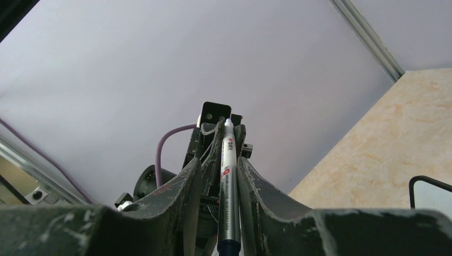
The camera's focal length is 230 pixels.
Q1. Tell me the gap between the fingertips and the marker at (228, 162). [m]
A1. 0.006 m.

